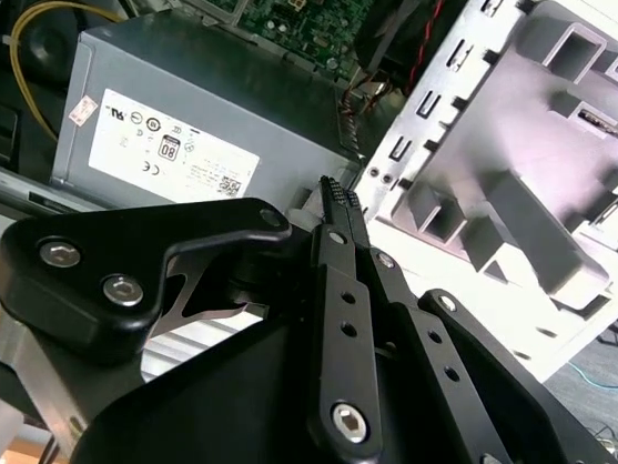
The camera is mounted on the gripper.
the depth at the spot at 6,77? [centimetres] About 32.5 centimetres.
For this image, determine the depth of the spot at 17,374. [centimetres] 7.9 centimetres, roughly.
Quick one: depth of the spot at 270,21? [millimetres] About 303 millimetres from the camera.
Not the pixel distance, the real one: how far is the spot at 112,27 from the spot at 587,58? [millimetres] I get 295 millimetres.
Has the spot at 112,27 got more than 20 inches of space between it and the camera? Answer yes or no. No
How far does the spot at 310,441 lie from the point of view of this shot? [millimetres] The depth is 61 millimetres.
